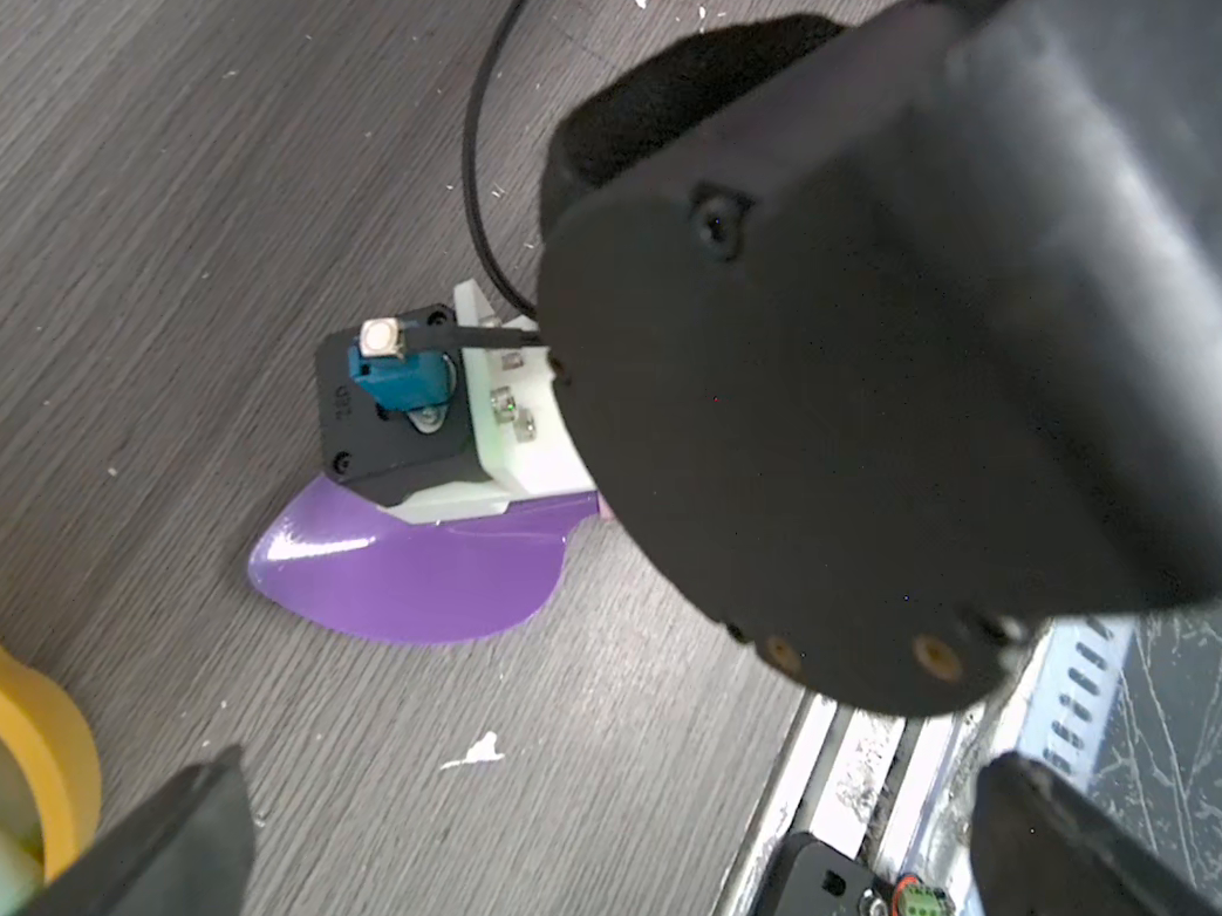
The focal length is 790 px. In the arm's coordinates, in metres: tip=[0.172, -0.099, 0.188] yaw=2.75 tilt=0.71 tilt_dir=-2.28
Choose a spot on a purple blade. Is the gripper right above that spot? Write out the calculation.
Purple blade: at (415, 576)
Where the gripper would land: (462, 641)
Offset right in the picture ≈ -0.016 m
Offset up in the picture ≈ 0.020 m
Picture right, in the arm's axes = (cos(yaw), sin(yaw)) = (cos(2.75), sin(2.75)) = (-0.924, 0.382)
Picture up, in the arm's axes = (-sin(yaw), cos(yaw)) = (-0.382, -0.924)
Move = offset right * picture right + offset up * picture up = -0.016 * (-0.924, 0.382) + 0.020 * (-0.382, -0.924) = (0.007, -0.025) m
New position = tip + move = (0.172, -0.099) + (0.007, -0.025) = (0.179, -0.124) m
Length of the move = sqrt(0.007^2 + (-0.025)^2) = 0.026 m
Lined up (within 0.02 m)? 0.026 >= 0.02, so no
